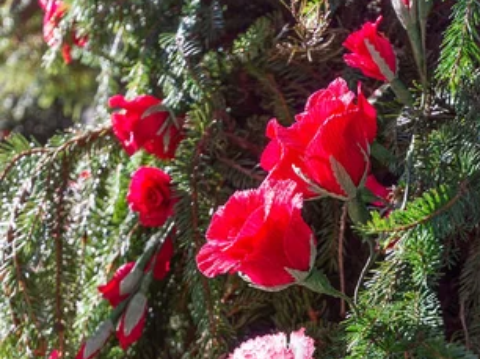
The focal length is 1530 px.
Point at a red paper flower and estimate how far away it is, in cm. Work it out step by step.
Pixel: (323, 143)
Opposite edges: (275, 179), (367, 101)
Apparent size = sqrt((367 - 275)^2 + (179 - 101)^2) = 121 px
Physical size: about 6.2 cm
Distance = focal length * physical size / apparent size = 1530 * 6.2 / 121 = 78.4 cm
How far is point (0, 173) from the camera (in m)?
0.994
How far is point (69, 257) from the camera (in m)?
0.988
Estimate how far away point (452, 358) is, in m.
0.715
